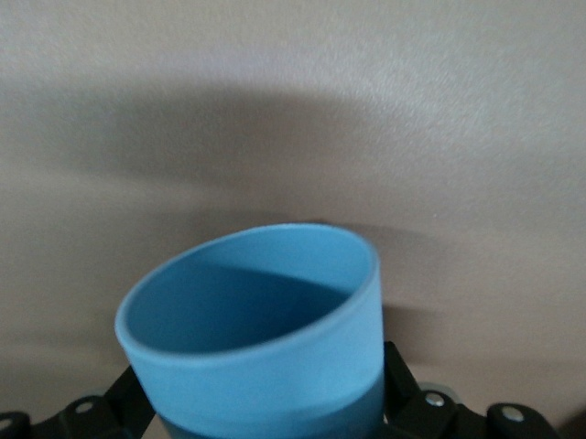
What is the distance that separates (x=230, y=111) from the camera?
126mm

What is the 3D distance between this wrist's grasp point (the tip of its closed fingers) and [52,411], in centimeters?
11.4

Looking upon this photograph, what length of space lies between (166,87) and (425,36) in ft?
0.296

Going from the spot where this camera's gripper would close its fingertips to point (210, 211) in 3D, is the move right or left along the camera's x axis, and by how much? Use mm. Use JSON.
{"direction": "left", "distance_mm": 22}

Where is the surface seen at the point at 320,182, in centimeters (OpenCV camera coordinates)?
(1.0, -1.4, 13.2)

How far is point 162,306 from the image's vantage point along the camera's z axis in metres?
0.126

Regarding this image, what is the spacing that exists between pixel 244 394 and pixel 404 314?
8.6 cm

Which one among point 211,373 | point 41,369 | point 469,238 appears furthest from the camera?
point 41,369

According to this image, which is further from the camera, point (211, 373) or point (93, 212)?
point (93, 212)

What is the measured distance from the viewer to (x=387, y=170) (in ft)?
0.428

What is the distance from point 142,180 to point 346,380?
3.96 inches

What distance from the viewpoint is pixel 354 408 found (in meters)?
0.098

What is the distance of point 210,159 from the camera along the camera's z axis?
131mm

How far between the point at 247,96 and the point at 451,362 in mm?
139

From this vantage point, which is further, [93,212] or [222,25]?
[93,212]

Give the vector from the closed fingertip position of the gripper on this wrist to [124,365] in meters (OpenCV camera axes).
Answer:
(-0.069, 0.008, 0.000)

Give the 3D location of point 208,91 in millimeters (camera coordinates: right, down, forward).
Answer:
(-31, -45, 124)

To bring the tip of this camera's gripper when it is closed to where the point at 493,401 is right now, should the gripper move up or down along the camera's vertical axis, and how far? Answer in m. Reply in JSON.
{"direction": "down", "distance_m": 0.023}

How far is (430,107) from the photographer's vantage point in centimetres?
12.3

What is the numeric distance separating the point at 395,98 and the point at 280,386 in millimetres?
99

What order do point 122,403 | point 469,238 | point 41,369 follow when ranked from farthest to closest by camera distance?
1. point 41,369
2. point 469,238
3. point 122,403

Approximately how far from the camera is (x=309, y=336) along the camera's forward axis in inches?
3.33

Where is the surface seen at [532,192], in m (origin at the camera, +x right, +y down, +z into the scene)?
(0.088, -0.011, 0.131)

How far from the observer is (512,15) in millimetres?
114

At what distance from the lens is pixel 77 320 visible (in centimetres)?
15.3

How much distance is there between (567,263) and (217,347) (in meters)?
0.142

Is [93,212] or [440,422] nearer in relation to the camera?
[440,422]
